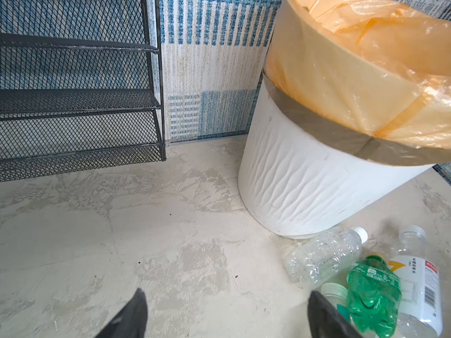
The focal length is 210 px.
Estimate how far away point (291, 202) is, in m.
0.310
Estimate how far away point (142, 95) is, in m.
0.373
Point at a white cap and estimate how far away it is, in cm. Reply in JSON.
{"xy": [362, 232], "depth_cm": 38.2}
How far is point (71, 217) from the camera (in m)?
0.348
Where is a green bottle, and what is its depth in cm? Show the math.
Pixel: (374, 288)
Edges: (347, 296), (400, 298)
Size in pixels = √((400 - 347)² + (298 - 296)²) = 53 px
Actual size ≈ 7.4 cm
Distance = focal length · actual size / size in pixels = 210 · 7.4 / 53 = 29.3 cm
